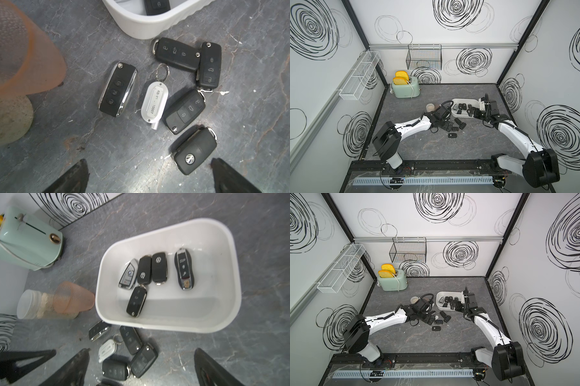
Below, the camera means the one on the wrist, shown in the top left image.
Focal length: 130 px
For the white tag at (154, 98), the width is 3.0 centimeters.
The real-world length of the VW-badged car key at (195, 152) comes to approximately 6.9 centimeters.
